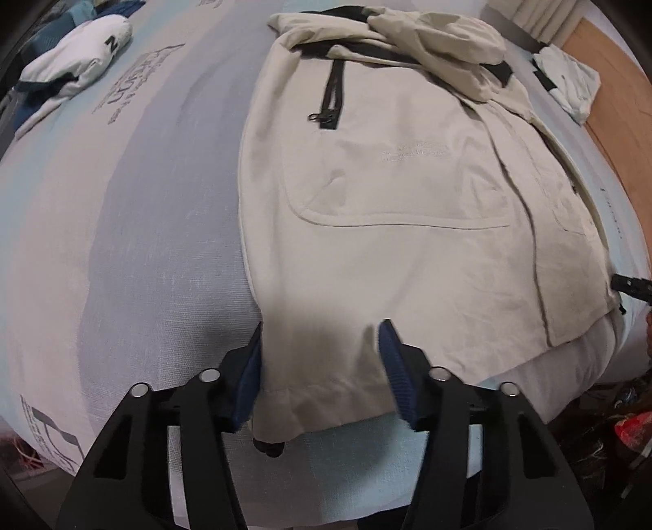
Estimate how far point (521, 143) lies from the bed sheet near (155, 212) in the physical scene. Tell me briefly.
=> 38.8 centimeters
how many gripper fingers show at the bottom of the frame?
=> There are two gripper fingers.
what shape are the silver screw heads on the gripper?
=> They are round.
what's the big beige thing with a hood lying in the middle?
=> a jacket
